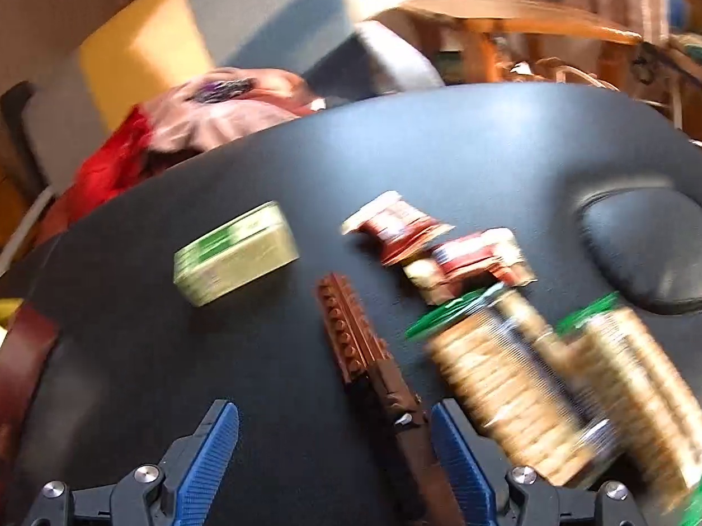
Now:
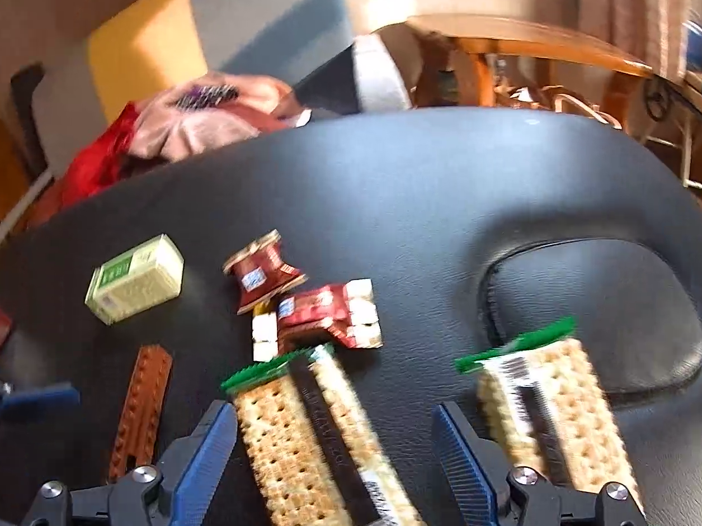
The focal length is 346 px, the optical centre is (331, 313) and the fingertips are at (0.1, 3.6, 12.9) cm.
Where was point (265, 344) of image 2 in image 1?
[433, 288]
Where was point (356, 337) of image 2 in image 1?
[513, 276]
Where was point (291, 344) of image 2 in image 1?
[461, 285]
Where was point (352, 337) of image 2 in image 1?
[510, 276]
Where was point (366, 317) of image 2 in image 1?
[514, 258]
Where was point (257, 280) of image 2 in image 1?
[397, 233]
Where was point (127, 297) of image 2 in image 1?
[232, 270]
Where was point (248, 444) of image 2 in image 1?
[459, 381]
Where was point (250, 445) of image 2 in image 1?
[463, 382]
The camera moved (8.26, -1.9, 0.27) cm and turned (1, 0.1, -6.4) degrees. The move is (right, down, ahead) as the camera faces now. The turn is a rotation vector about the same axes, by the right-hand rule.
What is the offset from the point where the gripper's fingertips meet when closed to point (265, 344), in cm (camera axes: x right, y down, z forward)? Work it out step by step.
Same point in image 1: (433, 288)
Lens distortion: small
With the camera's turn undone = (433, 288) rotated by (-1, -0.1, 6.4) degrees = (434, 306)
Parallax in x = 434 - 265 = 169 px
Pixels from centre = 434 - 331 = 103 px
Depth = (focal length × move right - pixels from centre × move ahead) / parallax = (346 × 8.26 - 103 × 0.27) / 169 = (2857.96 - 27.81) / 169 = 2830.15 / 169 = 16.7 cm
Right of the camera = (x - centre x) × depth / focal length = (265 - 331) × 16.7 / 346 = -3.2 cm
Down from the camera = (y - centre y) × depth / focal length = (344 - 313) × 16.7 / 346 = 1.5 cm
From the fingertips = (right, down, depth) - fingertips = (-3.2, 1.5, 16.7) - (0.1, 3.6, 12.9) = (-3.3, -2.1, 3.8) cm
Is that point where the fingertips would close? no
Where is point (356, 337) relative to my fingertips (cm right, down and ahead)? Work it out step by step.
Same point in image 1: (513, 276)
Lens distortion: too large to triangulate
Depth by eye ≈ 15.9 cm
Right of the camera = (x - centre x) × depth / focal length = (356 - 331) × 15.9 / 346 = 1.1 cm
Down from the camera = (y - centre y) × depth / focal length = (337 - 313) × 15.9 / 346 = 1.1 cm
From the fingertips = (right, down, depth) - fingertips = (1.1, 1.1, 15.9) - (0.1, 3.6, 12.9) = (1.0, -2.5, 3.0) cm
Is that point where the fingertips would close? no
